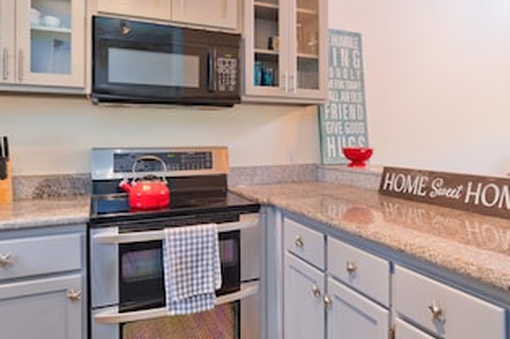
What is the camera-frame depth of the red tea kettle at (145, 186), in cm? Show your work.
Edge pixels: (144, 155), (144, 211)
Actual size across the line of sight ≈ 25.9 cm
Apparent size = 211 - 155 = 56 px
Focal length ≈ 430 px
Depth = focal length × actual size / apparent size = 430 × 25.9 / 56 = 198.9 cm
